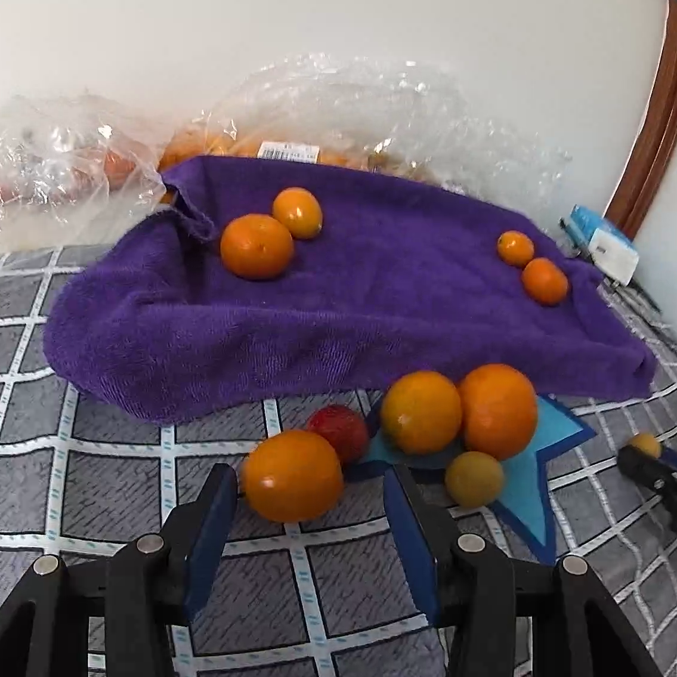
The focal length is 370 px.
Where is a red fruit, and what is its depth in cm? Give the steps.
Position in the image: (340, 431)
Opposite edges: (320, 408), (364, 453)
Apparent span = sqrt((364 - 320)^2 + (453 - 408)^2) = 63 px
Physical span ≈ 2.3 cm
Depth = focal length * physical span / apparent span = 370 * 2.3 / 63 = 13.5 cm
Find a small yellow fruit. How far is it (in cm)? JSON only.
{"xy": [475, 479], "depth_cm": 12.6}
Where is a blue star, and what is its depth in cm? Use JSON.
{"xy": [537, 473], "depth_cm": 15.3}
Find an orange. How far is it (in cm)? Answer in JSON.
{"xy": [293, 476], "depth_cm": 11.0}
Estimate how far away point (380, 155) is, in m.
0.34
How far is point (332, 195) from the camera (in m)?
0.28
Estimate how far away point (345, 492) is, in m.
0.13
